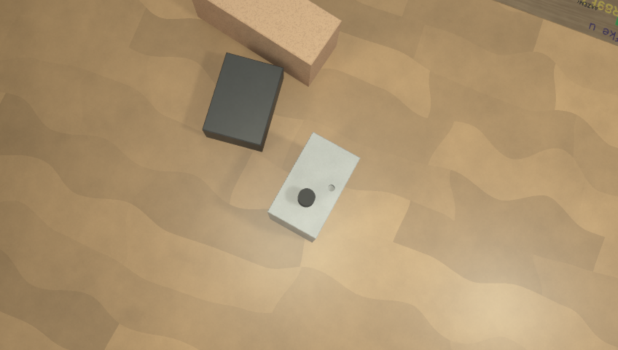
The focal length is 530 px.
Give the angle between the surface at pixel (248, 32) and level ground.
about 90°

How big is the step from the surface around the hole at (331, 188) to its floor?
about 0.4 cm

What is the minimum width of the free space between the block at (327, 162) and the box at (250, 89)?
about 3.6 cm

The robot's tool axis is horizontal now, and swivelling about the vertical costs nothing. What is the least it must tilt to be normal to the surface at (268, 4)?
about 90°

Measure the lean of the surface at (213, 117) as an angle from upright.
about 90°

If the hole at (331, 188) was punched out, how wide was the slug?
about 0.5 cm

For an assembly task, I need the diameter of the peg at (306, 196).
about 1.3 cm

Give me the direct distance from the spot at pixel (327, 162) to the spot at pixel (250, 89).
about 10.3 cm

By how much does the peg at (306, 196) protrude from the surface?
about 1.3 cm

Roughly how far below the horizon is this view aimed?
about 80°

